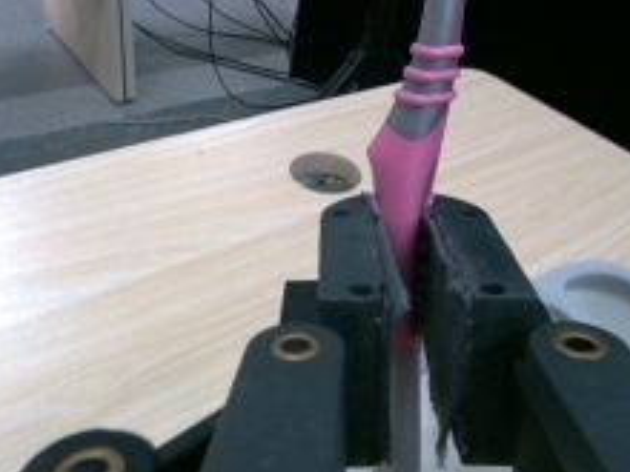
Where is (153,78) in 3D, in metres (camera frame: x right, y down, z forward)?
(-0.438, -0.430, 1.697)

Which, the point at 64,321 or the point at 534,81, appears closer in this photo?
the point at 64,321

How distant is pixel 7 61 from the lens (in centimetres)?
169.8

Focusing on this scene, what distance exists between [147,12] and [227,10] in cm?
23.9

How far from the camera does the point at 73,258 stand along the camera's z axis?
33.3cm

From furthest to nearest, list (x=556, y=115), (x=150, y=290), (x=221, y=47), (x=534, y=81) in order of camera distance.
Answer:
(x=221, y=47) > (x=534, y=81) > (x=556, y=115) > (x=150, y=290)

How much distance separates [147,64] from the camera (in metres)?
1.760

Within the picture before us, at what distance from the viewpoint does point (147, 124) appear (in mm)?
1531

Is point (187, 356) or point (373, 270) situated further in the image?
point (187, 356)

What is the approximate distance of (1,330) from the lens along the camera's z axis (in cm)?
29.3

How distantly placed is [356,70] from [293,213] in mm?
1153

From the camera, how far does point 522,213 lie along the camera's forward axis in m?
0.419

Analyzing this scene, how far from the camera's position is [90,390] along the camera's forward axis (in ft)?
0.900

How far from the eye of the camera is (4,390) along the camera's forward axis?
26.9 centimetres

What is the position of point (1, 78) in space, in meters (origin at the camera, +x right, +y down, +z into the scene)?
(-0.809, -0.409, 1.628)

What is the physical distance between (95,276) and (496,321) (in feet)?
0.933

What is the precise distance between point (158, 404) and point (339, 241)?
0.679 ft

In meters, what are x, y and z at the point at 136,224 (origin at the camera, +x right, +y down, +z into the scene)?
(-0.101, -0.007, 0.361)

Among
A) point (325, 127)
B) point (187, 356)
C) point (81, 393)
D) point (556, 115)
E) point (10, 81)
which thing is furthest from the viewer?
point (10, 81)

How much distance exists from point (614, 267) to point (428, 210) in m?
0.126

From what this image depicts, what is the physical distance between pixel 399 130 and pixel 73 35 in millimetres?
1778

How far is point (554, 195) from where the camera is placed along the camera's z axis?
44.2 centimetres

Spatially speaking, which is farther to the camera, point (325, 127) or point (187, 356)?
point (325, 127)
